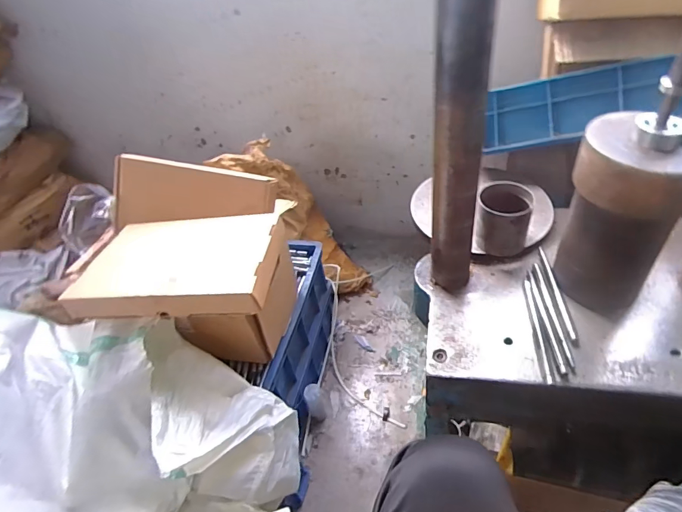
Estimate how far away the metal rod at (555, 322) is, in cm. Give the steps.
Opposite edges: (540, 260), (571, 371)
Actual span ≈ 17.5 cm
Span in pixels = √((571 - 540)² + (371 - 260)²) = 115 px
Focal length ≈ 410 px
Depth = focal length × actual span / span in pixels = 410 × 17.5 / 115 = 62.4 cm
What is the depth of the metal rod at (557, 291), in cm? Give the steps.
Opposite edges: (540, 248), (576, 346)
Actual span ≈ 16.7 cm
Span in pixels = √((576 - 540)² + (346 - 248)²) = 104 px
Depth = focal length × actual span / span in pixels = 410 × 16.7 / 104 = 65.8 cm
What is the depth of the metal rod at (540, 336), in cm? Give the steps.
Opposite edges: (526, 275), (548, 384)
Actual span ≈ 16.3 cm
Span in pixels = √((548 - 526)² + (384 - 275)²) = 111 px
Depth = focal length × actual span / span in pixels = 410 × 16.3 / 111 = 60.2 cm
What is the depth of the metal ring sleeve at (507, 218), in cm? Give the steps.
Opposite edges: (504, 180), (504, 257)
Actual span ≈ 12.9 cm
Span in pixels = 257 - 180 = 77 px
Depth = focal length × actual span / span in pixels = 410 × 12.9 / 77 = 68.7 cm
